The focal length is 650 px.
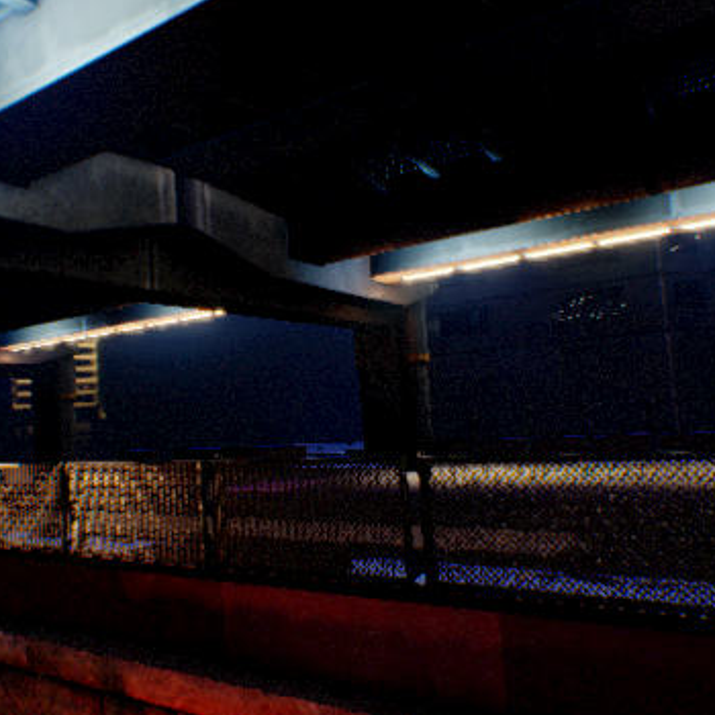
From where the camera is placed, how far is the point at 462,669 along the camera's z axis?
18.4 ft

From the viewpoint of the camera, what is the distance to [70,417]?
4330 centimetres

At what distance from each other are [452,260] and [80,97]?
52.8 feet

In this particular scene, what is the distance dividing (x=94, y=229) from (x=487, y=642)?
40.8ft

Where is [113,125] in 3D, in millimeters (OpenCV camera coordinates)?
(-4129, -3920, 10773)

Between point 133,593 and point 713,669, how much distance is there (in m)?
5.94

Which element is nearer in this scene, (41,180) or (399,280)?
(41,180)

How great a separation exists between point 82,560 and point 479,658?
17.2ft

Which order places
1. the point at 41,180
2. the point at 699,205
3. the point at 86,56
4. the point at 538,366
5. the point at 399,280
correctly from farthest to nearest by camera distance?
the point at 538,366 → the point at 399,280 → the point at 699,205 → the point at 41,180 → the point at 86,56

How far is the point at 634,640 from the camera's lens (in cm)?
496

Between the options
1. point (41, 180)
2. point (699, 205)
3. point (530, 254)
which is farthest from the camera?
point (530, 254)

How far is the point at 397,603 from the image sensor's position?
5.92 meters

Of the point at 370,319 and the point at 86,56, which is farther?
the point at 370,319

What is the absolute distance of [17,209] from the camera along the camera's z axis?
41.8 ft

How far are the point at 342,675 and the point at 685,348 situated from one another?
34070 millimetres

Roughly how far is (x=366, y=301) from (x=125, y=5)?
1798 cm

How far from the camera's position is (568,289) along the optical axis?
3719cm

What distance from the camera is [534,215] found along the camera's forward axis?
18.6 meters

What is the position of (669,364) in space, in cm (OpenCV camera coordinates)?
(1595, 34, 3470)

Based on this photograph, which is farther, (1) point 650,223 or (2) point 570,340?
(2) point 570,340

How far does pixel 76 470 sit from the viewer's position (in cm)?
839

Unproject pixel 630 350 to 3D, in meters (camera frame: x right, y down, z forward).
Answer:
(14.36, -0.41, 35.56)

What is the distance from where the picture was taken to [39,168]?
12.3 metres
